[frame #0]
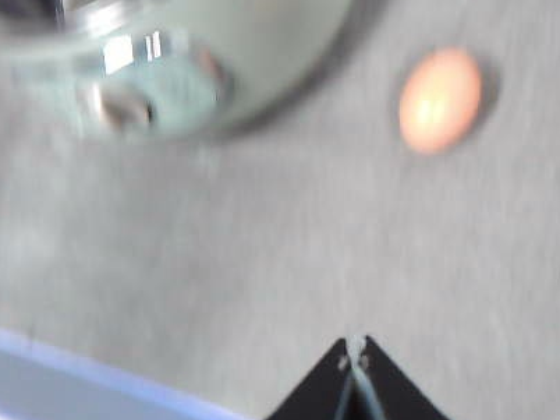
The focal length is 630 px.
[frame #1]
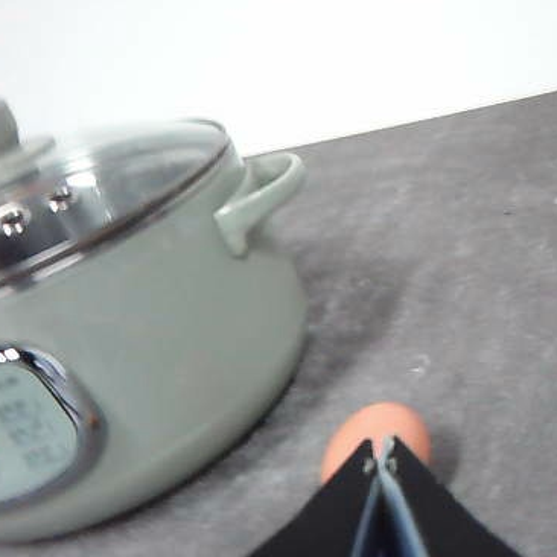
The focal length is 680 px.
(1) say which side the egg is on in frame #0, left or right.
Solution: right
